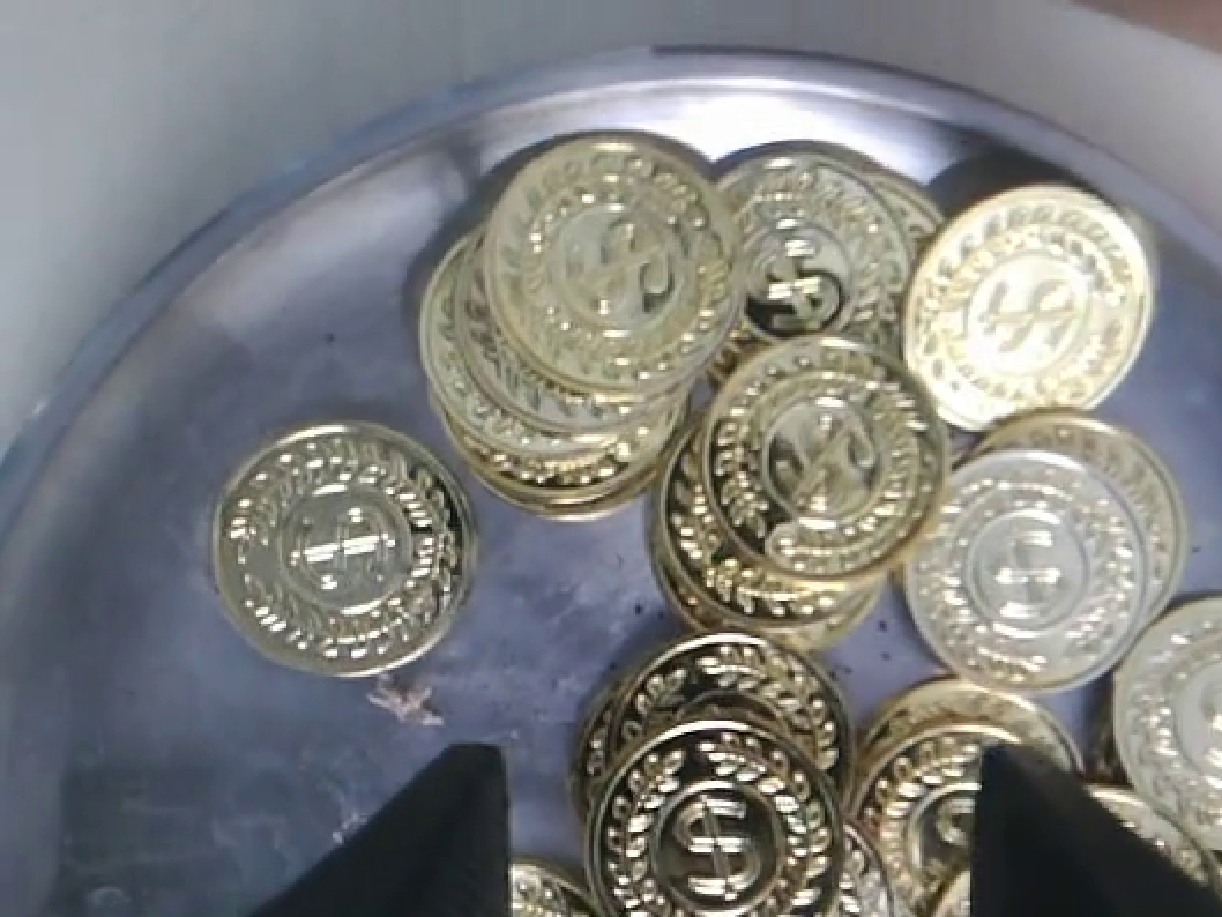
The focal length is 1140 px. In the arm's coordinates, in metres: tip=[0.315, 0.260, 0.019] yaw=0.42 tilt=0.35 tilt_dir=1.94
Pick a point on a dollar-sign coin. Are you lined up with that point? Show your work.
Dollar-sign coin: pixel (719, 848)
Going straight down, the gripper lands at: (737, 759)
Error right in the image ~ -0.002 m
Error up in the image ~ -0.012 m
Image right, in the arm's axes = (cos(yaw), sin(yaw)) = (cos(0.42), sin(0.42)) = (0.913, 0.408)
Image up, in the arm's axes = (-sin(yaw), cos(yaw)) = (-0.408, 0.913)
Move = error right * image right + error up * image up = -0.002 * (0.913, 0.408) + (-0.012) * (-0.408, 0.913) = (0.003, -0.012) m
New position = tip + move = (0.315, 0.260) + (0.003, -0.012) = (0.318, 0.248) m
Distance to move = sqrt(0.003**2 + (-0.012)**2) = 0.012 m
Lined up (within 0.02 m)? 0.012 < 0.02, so yes
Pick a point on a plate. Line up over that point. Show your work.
Plate: pixel (162, 696)
Going straight down, the gripper lands at: (737, 759)
Error right in the image ~ -0.077 m
Error up in the image ~ 0.007 m
Image right, in the arm's axes = (cos(yaw), sin(yaw)) = (cos(0.42), sin(0.42)) = (0.913, 0.408)
Image up, in the arm's axes = (-sin(yaw), cos(yaw)) = (-0.408, 0.913)
Move = error right * image right + error up * image up = -0.077 * (0.913, 0.408) + 0.007 * (-0.408, 0.913) = (-0.073, -0.025) m
New position = tip + move = (0.315, 0.260) + (-0.073, -0.025) = (0.242, 0.235) m
Distance to move = sqrt((-0.073)**2 + (-0.025)**2) = 0.077 m
Lined up already (within 0.02 m)? 0.077 >= 0.02, so no
